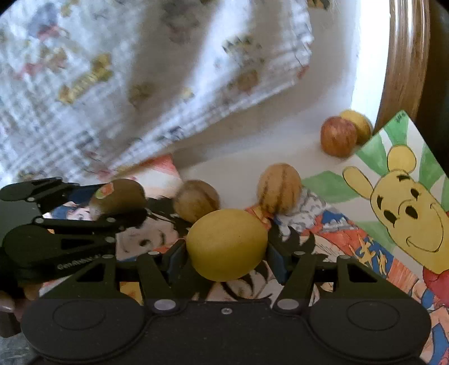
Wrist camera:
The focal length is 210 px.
Of the two, the yellow lemon-like fruit seen at (226,243) and the small yellow fruit seen at (279,186), the one nearest the camera is the yellow lemon-like fruit.
The real-world width of the small yellow fruit seen at (279,186) is close to 47 millimeters.
The width of the yellow lemon-like fruit seen at (226,243) is 51 millimeters.
